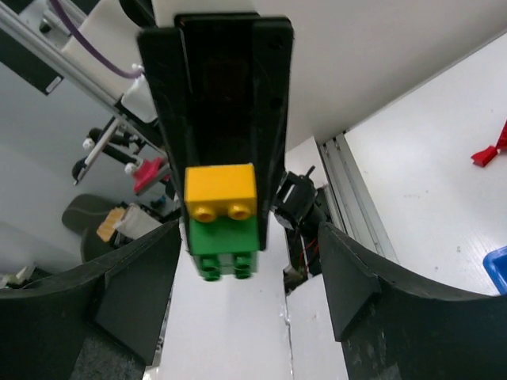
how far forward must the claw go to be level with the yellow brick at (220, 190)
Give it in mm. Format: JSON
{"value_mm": 9}

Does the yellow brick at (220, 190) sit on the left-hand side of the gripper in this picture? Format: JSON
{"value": true}

